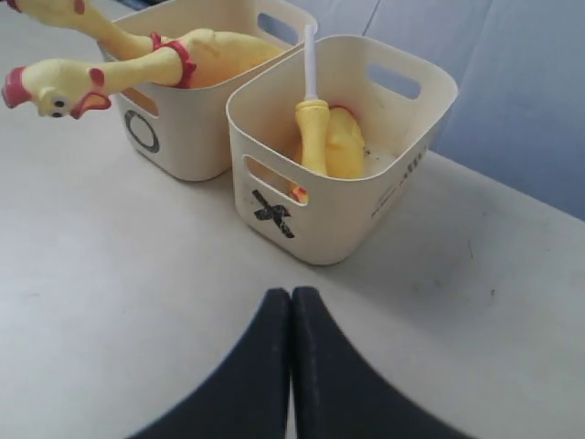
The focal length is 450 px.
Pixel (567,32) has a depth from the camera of 56.8 centimeters.
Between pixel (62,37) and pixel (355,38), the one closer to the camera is pixel (355,38).
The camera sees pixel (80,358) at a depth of 40.4 centimeters.
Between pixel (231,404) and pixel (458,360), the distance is 41.7 centimeters.
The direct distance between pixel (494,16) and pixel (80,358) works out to 63.7 centimeters.
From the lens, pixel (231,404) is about 6.7 centimeters away.
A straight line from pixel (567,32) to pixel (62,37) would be 76.6 centimeters long.
